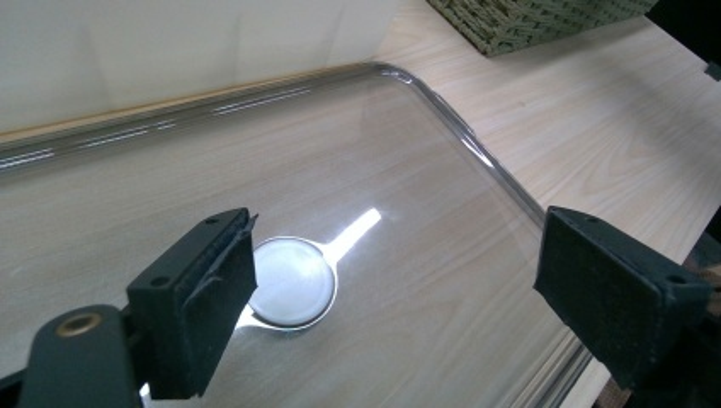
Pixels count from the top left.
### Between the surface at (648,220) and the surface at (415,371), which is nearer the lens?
surface at (415,371)

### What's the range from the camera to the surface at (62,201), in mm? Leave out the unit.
140

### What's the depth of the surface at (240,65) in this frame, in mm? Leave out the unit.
183

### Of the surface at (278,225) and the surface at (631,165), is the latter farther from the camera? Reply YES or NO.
YES

